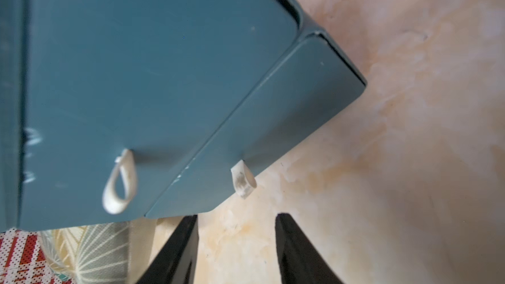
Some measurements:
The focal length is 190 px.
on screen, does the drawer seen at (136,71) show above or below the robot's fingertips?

above

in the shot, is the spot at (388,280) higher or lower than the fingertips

lower

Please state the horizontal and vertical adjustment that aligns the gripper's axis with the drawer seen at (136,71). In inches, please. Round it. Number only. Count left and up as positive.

[1, 3]

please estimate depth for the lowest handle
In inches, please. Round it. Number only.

5

